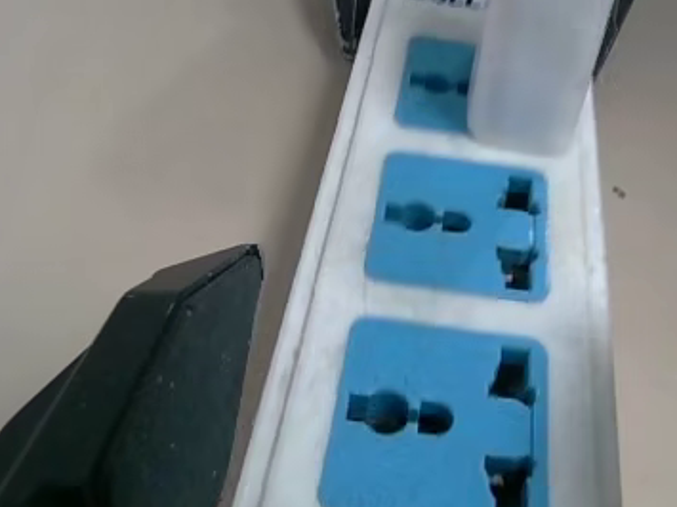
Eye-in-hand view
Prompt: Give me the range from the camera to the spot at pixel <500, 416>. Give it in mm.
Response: 115 millimeters

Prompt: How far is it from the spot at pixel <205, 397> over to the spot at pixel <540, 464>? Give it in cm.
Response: 5.4 centimeters

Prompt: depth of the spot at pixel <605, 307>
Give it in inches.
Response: 5.1 inches

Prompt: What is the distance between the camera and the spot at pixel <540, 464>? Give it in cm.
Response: 11.1 centimeters

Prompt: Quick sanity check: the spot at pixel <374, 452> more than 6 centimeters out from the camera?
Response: yes

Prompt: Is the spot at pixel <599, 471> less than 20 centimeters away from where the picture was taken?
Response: yes

